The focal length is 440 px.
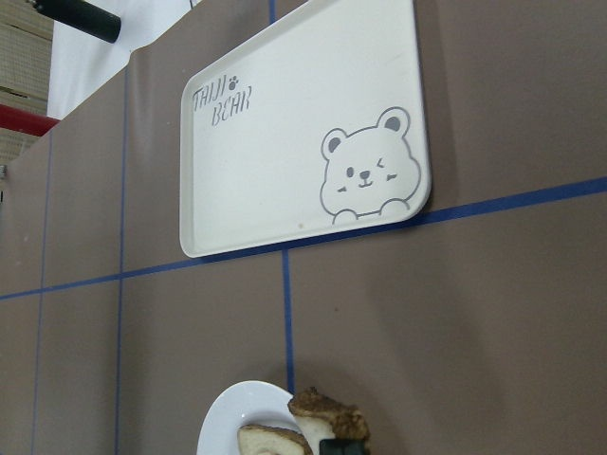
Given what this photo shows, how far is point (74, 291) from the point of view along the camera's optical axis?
2.933ft

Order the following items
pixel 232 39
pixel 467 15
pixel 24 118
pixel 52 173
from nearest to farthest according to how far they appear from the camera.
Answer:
pixel 467 15, pixel 232 39, pixel 52 173, pixel 24 118

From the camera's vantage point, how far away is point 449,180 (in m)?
0.37

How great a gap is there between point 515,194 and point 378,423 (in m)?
0.23

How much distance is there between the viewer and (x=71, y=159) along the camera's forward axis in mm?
985

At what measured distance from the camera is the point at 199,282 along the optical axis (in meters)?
0.60

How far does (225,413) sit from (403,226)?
28.8 cm

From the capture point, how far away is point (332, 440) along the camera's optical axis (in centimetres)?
19.3

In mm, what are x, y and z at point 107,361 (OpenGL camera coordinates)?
(-342, -235, -760)

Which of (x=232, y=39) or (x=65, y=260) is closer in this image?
(x=232, y=39)

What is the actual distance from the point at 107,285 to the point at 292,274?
46.3 cm

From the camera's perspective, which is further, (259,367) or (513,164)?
(259,367)

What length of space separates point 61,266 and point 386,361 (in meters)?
0.83

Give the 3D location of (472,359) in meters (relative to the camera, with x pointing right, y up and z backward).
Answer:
(0.132, -0.105, -0.344)

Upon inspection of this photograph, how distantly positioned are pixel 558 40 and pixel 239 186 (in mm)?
371

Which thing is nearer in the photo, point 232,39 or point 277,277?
point 277,277

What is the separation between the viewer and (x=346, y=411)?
0.678ft

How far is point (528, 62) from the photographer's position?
0.34m

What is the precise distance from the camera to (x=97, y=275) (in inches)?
32.61

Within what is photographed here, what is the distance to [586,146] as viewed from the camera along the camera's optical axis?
1.008 ft

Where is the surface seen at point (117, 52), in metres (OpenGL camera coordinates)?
(-0.486, 0.450, -1.134)

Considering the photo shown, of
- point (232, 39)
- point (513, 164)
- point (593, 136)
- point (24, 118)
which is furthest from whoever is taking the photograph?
point (24, 118)

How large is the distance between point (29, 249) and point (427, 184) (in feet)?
3.61
